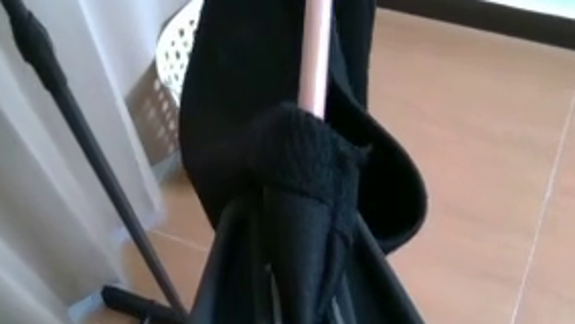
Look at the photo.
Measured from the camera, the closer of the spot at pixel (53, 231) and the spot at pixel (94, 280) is the spot at pixel (53, 231).
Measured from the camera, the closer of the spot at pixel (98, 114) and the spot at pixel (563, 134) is the spot at pixel (98, 114).
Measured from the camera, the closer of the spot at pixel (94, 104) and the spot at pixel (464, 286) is the spot at pixel (94, 104).
